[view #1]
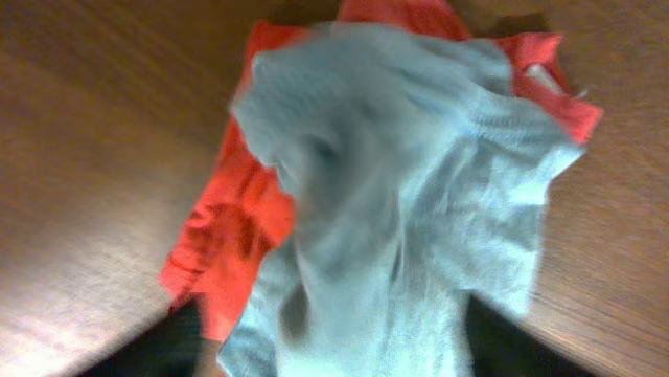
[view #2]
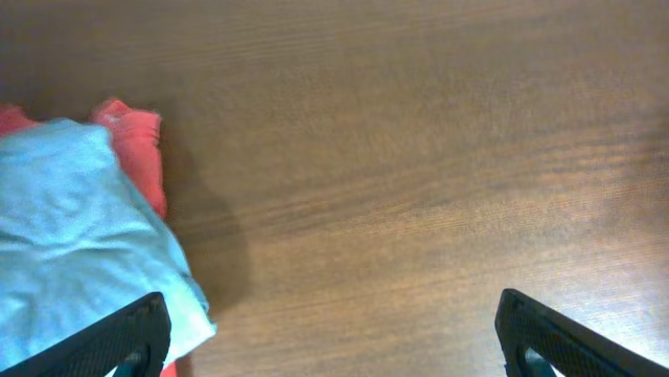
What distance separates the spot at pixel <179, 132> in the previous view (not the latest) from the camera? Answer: 21.4 cm.
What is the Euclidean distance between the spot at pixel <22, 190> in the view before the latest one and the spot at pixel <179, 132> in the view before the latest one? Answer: 12.3 cm.
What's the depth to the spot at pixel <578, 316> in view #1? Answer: 23.1 cm.
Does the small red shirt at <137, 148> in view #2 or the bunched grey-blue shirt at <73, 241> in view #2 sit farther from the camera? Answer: The small red shirt.
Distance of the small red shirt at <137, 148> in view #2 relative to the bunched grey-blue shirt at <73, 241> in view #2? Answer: 8.4 cm.
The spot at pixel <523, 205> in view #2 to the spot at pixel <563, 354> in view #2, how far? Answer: 24.6 cm.
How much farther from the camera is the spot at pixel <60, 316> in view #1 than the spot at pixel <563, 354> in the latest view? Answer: 18.7 cm.
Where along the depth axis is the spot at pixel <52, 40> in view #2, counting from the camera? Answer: 33.7 cm.
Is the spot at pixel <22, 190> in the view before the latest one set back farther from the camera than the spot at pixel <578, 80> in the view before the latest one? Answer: Yes.
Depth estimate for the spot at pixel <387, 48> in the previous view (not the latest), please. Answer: 14.6 cm.
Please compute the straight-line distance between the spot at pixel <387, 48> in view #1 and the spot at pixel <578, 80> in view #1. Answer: 12.8 cm.
